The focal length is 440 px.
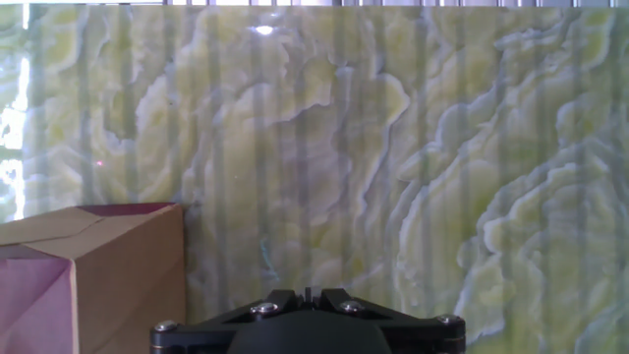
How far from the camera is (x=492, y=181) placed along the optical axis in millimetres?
444

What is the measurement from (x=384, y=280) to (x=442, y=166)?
0.414 ft

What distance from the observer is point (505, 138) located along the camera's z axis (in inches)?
17.51

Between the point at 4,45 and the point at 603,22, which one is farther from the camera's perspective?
the point at 603,22

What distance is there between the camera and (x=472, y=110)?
0.442m

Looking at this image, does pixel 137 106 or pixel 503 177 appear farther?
pixel 503 177

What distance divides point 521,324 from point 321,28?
354 mm

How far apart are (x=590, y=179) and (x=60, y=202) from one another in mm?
515

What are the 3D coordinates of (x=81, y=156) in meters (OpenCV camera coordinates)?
(-0.219, -0.015, 0.413)

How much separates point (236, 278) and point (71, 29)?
10.91 inches

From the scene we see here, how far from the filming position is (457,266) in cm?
44.2

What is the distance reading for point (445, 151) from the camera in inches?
17.32

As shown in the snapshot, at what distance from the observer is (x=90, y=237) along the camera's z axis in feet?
0.850

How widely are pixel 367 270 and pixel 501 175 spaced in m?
0.165

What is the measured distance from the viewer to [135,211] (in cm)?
36.7

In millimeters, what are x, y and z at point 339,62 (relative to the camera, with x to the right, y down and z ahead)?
(21, -107, 431)

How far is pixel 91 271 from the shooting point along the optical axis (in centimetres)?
22.0

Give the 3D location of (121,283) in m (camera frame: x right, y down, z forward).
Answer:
(-0.114, 0.064, 0.258)

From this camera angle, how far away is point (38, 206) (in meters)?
0.411

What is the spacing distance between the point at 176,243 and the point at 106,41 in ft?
0.650
